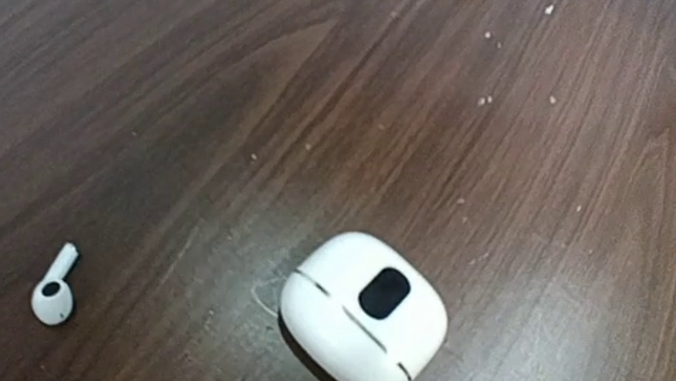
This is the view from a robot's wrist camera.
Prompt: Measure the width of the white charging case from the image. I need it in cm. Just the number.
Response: 5.3

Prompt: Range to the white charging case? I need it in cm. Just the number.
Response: 14.3

